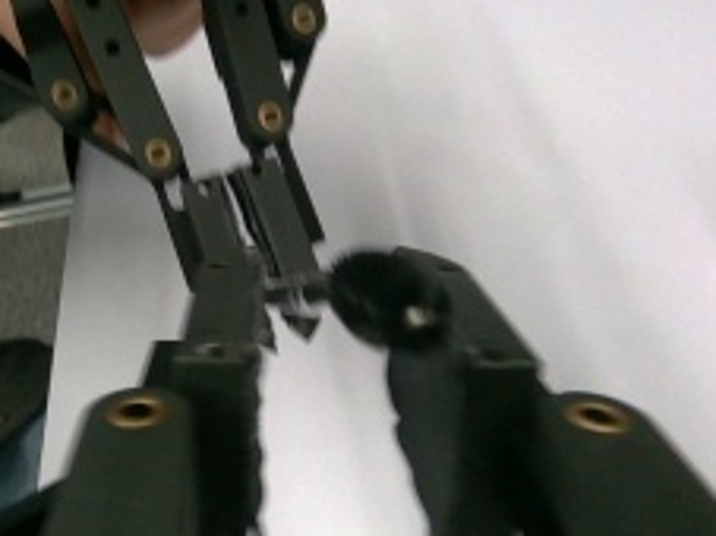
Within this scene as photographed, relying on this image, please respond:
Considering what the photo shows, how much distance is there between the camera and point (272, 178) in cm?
15.3

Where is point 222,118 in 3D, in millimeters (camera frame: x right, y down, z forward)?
(-70, -77, 347)

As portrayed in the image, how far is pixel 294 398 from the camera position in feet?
0.816

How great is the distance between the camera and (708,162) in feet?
0.977

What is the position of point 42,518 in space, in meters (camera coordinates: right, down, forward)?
(-0.032, 0.026, 0.066)

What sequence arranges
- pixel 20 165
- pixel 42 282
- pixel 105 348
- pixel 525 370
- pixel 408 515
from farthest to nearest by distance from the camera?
pixel 20 165, pixel 42 282, pixel 105 348, pixel 408 515, pixel 525 370

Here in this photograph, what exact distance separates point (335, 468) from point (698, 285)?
14.4cm

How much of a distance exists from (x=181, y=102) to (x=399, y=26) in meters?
0.127

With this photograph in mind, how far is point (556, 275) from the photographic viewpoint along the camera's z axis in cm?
27.1

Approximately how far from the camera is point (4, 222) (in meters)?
1.117

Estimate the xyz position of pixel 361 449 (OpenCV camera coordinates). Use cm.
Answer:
(0.0, 6.1, 23.5)

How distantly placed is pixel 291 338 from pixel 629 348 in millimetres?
118

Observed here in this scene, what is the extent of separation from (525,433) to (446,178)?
23.4 centimetres

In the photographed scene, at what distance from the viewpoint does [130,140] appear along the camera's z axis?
148mm

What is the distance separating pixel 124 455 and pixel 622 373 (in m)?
0.210

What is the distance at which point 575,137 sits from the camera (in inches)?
12.39

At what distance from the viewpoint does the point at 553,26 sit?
1.201 ft

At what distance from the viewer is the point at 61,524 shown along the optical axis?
2.23 inches

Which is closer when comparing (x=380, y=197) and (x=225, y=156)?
(x=380, y=197)

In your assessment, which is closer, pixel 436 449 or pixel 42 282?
pixel 436 449

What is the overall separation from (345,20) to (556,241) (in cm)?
19.2

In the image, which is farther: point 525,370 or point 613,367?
point 613,367

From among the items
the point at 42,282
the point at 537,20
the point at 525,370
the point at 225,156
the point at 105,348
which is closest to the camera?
the point at 525,370
